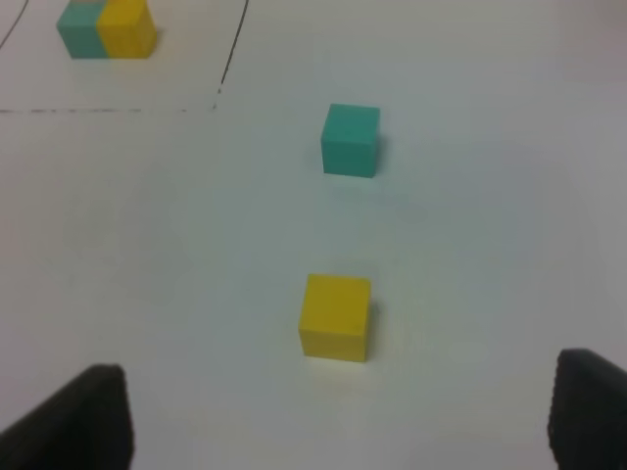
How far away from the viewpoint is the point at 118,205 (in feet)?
1.418

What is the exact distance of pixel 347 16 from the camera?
55.9 centimetres

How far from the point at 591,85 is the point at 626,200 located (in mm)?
121

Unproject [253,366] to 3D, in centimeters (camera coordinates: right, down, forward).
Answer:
(-3.4, 7.5, 34.5)

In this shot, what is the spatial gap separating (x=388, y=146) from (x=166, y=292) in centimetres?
19.7

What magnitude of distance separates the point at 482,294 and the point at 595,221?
0.318ft

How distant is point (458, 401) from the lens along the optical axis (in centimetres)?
32.3

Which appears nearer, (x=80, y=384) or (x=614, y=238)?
(x=80, y=384)

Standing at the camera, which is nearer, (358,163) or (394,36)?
(358,163)

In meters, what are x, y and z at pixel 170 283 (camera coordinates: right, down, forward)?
(-0.091, 0.029, 0.385)

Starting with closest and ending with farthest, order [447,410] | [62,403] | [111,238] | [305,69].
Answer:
[62,403], [447,410], [111,238], [305,69]

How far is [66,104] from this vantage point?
1.670ft

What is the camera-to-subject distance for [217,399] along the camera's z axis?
333mm

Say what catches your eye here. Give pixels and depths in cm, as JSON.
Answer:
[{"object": "loose matte teal-green cube", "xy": [350, 140], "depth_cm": 40.5}, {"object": "loose matte yellow cube", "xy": [335, 315], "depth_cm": 32.0}]

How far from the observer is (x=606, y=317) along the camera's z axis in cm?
34.7

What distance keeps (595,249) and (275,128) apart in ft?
0.809

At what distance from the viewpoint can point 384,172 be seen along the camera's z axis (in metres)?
0.432

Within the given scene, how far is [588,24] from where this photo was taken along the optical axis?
523 millimetres
